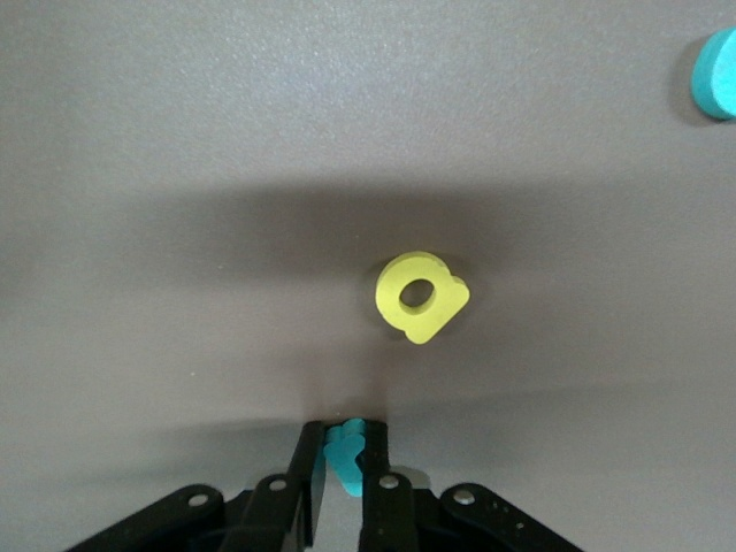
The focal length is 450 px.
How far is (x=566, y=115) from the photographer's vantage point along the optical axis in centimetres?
12.6

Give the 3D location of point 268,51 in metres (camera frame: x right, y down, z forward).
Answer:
(-0.028, -0.062, 0.119)

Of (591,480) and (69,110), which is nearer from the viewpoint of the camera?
(69,110)

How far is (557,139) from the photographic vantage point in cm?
12.8

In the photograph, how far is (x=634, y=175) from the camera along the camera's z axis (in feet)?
0.431

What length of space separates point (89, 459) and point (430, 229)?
5.58 inches

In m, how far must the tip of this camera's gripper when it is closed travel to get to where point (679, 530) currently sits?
0.134

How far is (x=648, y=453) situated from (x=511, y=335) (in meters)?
0.072

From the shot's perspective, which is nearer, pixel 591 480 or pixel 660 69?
pixel 660 69

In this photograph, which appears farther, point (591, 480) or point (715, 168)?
point (591, 480)

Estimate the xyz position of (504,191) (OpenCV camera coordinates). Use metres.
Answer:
(0.039, -0.026, 0.132)

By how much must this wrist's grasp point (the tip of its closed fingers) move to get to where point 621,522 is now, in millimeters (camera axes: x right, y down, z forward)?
(106, 30, 5)

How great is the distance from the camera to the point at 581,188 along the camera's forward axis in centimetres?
13.2

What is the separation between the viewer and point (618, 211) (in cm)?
13.4

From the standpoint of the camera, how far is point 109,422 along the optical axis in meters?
0.150

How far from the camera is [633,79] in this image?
0.124 metres

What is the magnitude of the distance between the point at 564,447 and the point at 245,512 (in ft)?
0.369

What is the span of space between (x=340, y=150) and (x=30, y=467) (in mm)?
153

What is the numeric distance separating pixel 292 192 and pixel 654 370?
0.134 metres

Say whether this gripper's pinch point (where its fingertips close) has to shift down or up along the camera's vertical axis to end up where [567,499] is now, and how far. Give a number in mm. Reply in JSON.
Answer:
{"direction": "down", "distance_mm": 20}

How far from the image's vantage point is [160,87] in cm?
12.1

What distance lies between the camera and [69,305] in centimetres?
13.8

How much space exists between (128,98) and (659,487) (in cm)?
22.0

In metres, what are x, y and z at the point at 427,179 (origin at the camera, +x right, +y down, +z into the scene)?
(0.016, -0.030, 0.130)

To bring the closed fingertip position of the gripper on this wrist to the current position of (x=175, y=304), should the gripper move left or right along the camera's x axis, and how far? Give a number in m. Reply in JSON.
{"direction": "left", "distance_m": 0.051}
